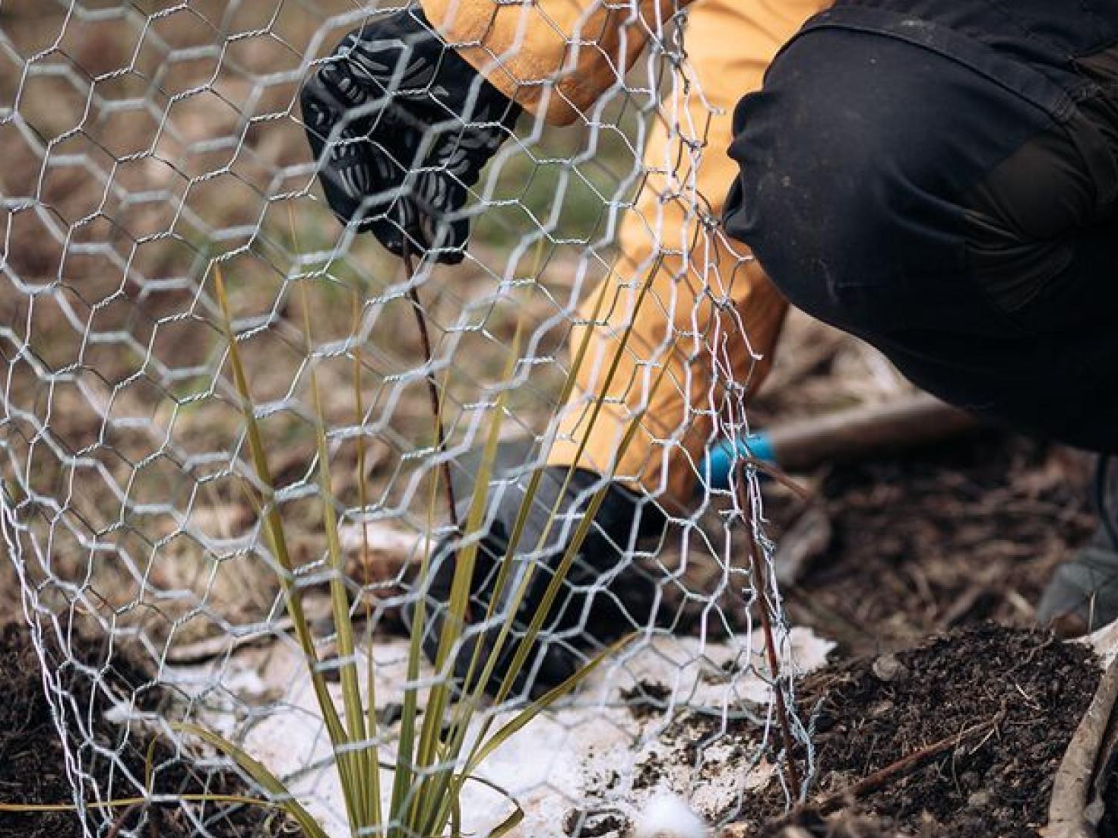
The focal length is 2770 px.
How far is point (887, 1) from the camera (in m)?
1.533
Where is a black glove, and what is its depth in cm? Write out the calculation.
Pixel: (581, 594)
Opposite edges: (454, 680), (629, 489)
Apparent size = √((629 - 454)² + (680 - 489)²) = 259 px
Real size ≈ 16.0 cm
Depth = focal length × real size / apparent size = 2770 × 16.0 / 259 = 171.1 cm
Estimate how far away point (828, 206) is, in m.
1.506
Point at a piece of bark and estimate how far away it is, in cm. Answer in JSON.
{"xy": [1082, 763], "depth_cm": 149.7}
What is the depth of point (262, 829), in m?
1.594
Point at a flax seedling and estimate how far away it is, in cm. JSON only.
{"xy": [429, 703], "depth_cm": 141.8}
